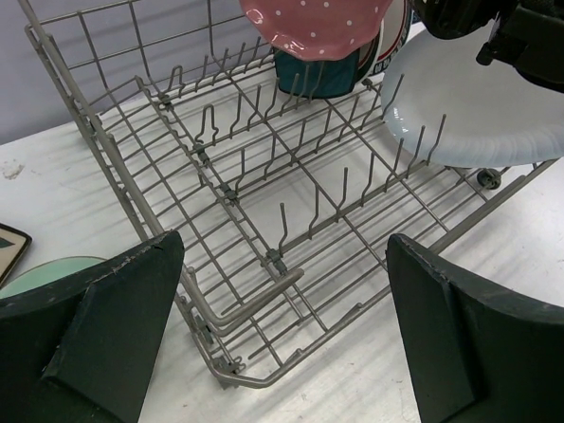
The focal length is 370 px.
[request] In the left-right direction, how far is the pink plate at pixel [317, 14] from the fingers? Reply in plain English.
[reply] From here, 2.7 cm to the right.
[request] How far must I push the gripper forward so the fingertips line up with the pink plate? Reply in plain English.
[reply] About 36.5 cm along the axis.
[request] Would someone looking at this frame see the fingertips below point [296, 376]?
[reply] No.
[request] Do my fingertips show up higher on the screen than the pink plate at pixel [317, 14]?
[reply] No.
